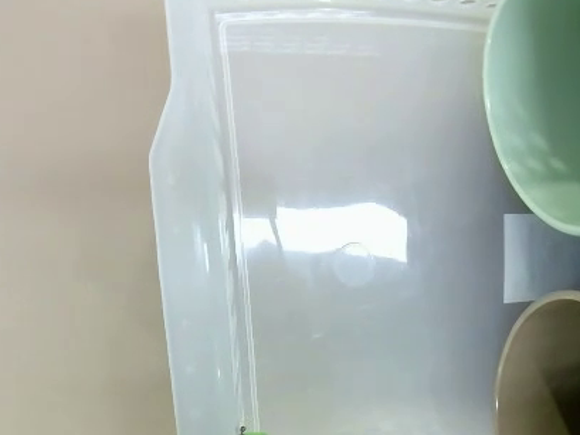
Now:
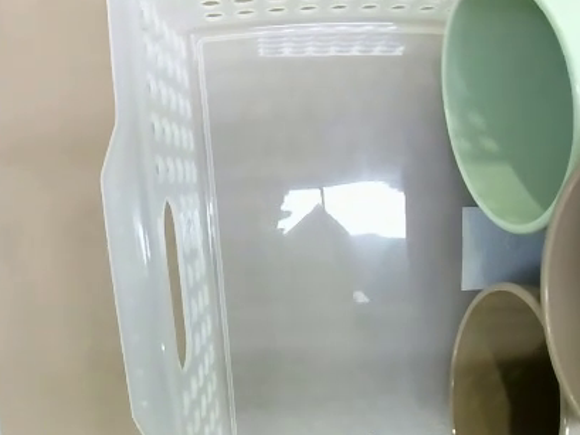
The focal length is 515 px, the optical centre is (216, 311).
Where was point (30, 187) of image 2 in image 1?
out of view
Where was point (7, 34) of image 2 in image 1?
out of view
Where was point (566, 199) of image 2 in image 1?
moved
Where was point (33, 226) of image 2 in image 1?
out of view
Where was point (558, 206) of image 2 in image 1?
moved
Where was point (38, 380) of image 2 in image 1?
out of view
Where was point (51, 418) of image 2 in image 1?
out of view
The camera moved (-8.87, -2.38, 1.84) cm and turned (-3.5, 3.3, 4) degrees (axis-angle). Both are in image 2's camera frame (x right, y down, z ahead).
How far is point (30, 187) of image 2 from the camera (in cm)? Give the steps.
In image 1: out of view, so can't triangulate
Estimated depth ≈ 20.9 cm
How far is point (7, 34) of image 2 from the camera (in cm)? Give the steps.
In image 1: out of view, so can't triangulate
Estimated depth ≈ 19.4 cm
